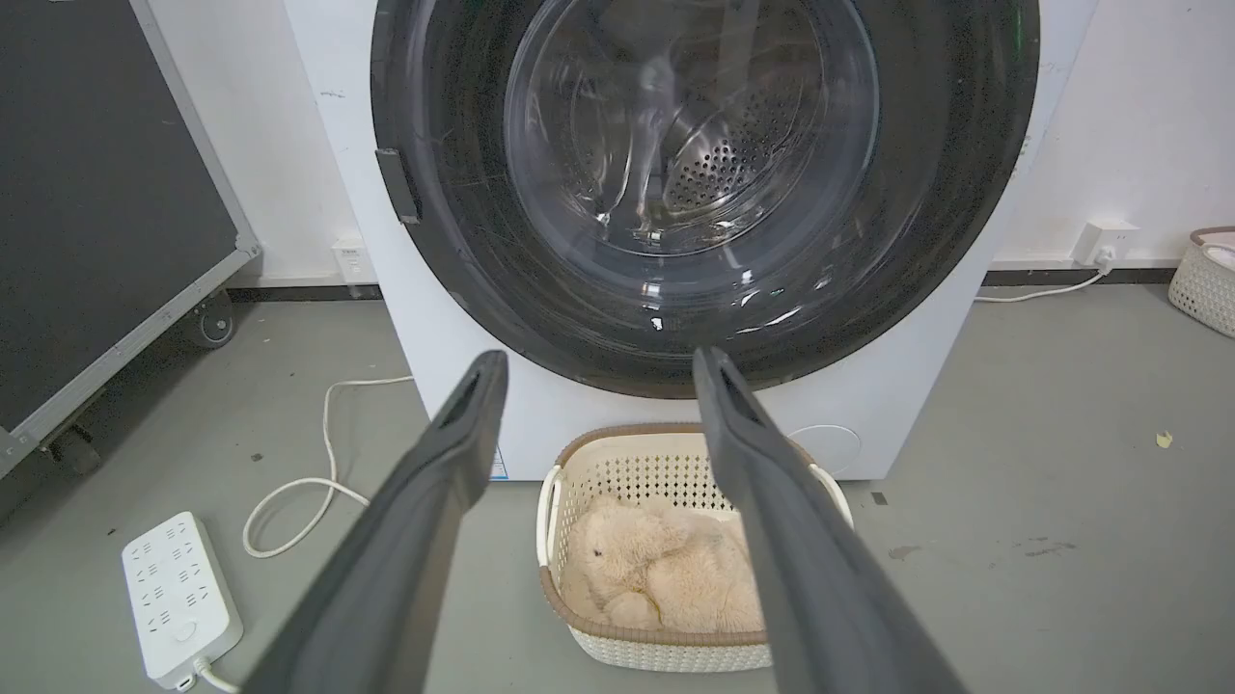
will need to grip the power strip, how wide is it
Around 0.110 m
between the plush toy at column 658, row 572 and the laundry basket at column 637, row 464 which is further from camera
The laundry basket
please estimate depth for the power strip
Around 0.538 m
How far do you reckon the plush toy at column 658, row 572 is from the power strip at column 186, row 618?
Around 0.571 m
